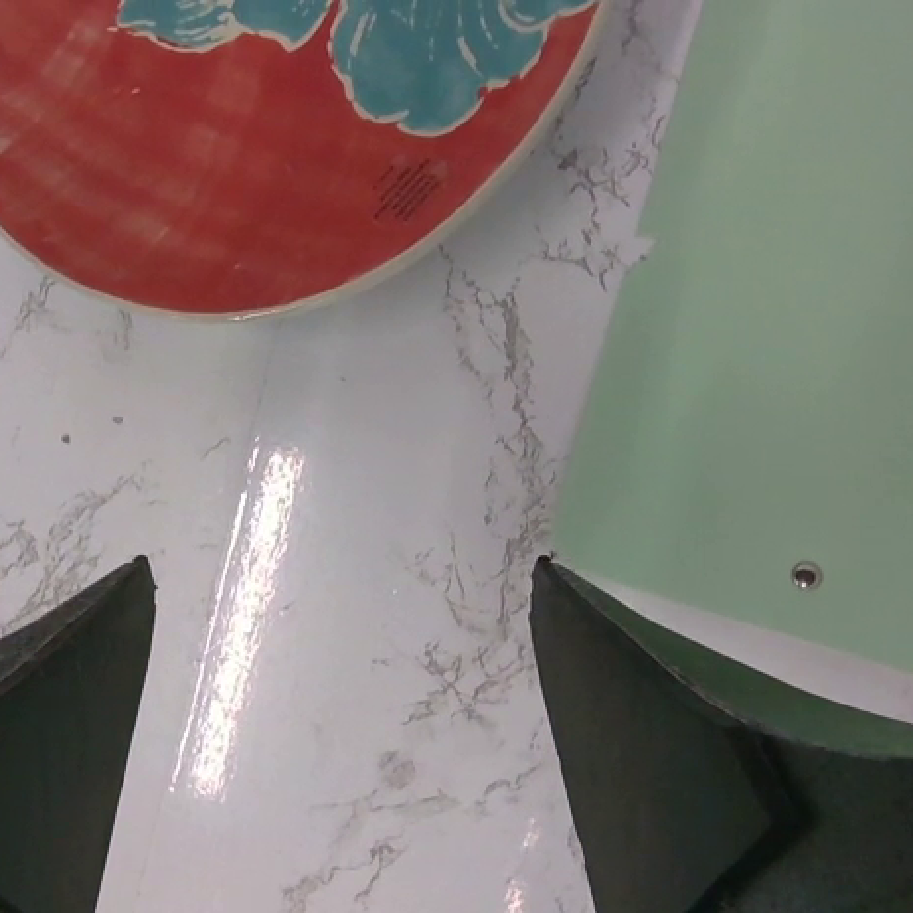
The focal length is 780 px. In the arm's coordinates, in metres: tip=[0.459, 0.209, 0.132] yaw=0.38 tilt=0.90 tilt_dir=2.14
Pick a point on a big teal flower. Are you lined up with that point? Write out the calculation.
Big teal flower: pixel (414, 60)
Going straight down, the gripper lands at: (421, 541)
Offset right in the image ≈ 0.006 m
Offset up in the image ≈ 0.139 m
Image right, in the arm's axes = (cos(yaw), sin(yaw)) = (cos(0.38), sin(0.38)) = (0.929, 0.371)
Image up, in the arm's axes = (-sin(yaw), cos(yaw)) = (-0.371, 0.929)
Move = offset right · image right + offset up · image up = 0.006 · (0.929, 0.371) + 0.139 · (-0.371, 0.929) = (-0.046, 0.131) m
Goal = tip + move = (0.459, 0.209) + (-0.046, 0.131) = (0.413, 0.340) m
Distance to move = √((-0.046)² + 0.131²) = 0.139 m
Lined up (within 0.02 m)? 0.139 ≥ 0.02, so no
